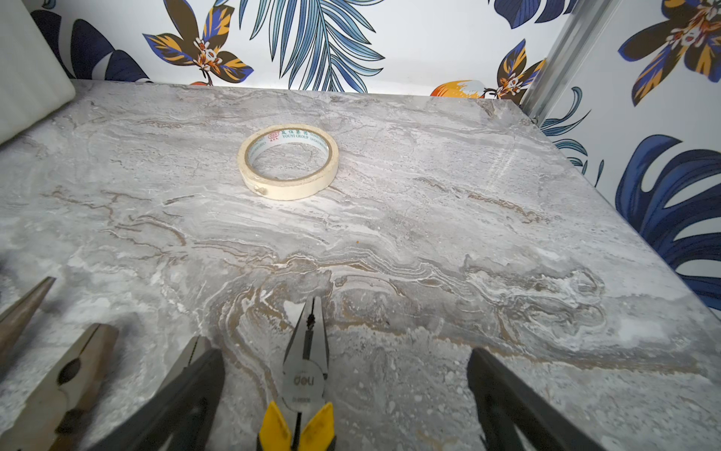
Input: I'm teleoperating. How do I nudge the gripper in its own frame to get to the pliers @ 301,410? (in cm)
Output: Left: 2.5 cm, down: 5.1 cm and forward: 1.2 cm.
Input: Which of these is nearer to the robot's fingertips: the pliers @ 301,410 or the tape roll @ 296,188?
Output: The pliers.
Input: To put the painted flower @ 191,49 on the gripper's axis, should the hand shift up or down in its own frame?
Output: Up.
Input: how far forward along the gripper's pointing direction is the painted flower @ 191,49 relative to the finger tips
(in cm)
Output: Roughly 36.1 cm.
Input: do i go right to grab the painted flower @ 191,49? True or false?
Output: False.
